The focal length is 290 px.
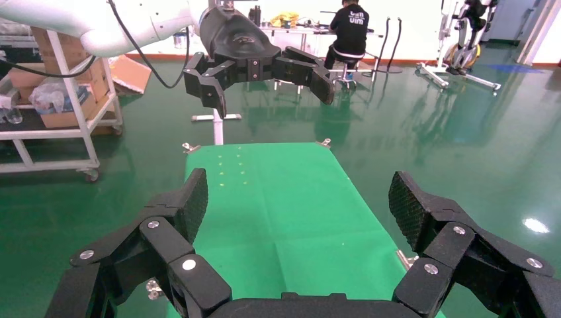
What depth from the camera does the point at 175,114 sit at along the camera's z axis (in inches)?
110.81

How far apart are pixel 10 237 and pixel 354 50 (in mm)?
3419

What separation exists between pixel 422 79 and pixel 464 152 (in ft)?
6.479

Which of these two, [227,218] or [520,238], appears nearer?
[227,218]

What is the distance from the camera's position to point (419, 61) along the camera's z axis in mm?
4702

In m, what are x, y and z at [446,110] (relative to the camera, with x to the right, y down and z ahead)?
(1.828, -0.572, 3.201)

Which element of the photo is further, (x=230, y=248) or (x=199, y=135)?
(x=199, y=135)

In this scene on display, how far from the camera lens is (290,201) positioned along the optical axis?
38.06 inches

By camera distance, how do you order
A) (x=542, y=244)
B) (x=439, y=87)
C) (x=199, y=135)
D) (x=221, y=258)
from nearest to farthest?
(x=221, y=258) → (x=542, y=244) → (x=199, y=135) → (x=439, y=87)

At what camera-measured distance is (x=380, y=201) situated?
1935mm

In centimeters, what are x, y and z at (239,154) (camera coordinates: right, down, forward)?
(-18.3, -3.5, 122.2)

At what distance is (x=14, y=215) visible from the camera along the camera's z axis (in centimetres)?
165.8

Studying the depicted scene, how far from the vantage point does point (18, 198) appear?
5.874 feet

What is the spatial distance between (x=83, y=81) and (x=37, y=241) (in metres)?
1.025

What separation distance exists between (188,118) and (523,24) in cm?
600.1

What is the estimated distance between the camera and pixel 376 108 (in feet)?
10.530

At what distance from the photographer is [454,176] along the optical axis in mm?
2206

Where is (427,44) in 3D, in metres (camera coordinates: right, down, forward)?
(2.313, -1.880, 4.561)

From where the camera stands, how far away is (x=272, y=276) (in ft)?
2.374

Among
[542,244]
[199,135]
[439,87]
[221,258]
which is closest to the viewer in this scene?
[221,258]

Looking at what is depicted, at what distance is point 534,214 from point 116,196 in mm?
2702

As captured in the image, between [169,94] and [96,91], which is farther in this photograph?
[169,94]

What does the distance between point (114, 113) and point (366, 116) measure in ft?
7.900
